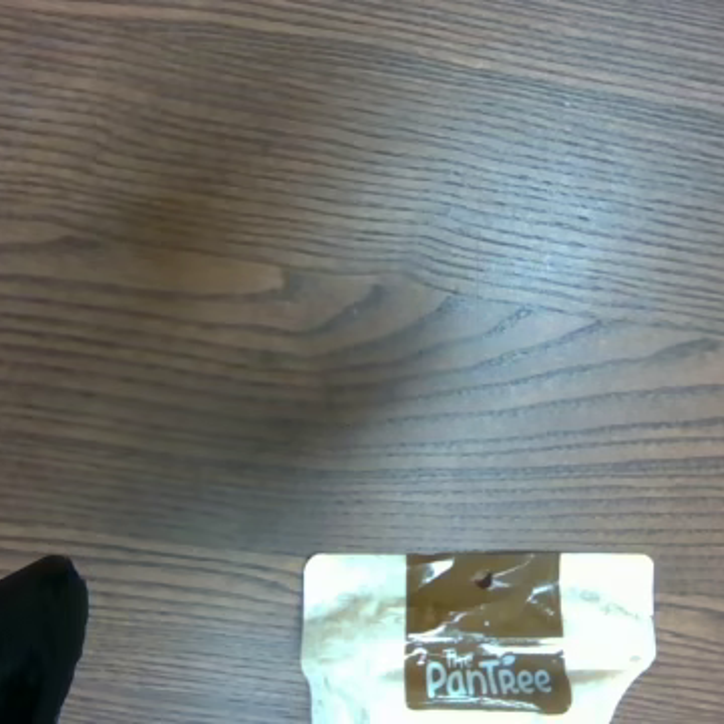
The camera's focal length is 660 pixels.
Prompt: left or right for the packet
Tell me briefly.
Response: Right, judging by the image.

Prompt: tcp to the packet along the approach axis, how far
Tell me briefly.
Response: About 129 mm.

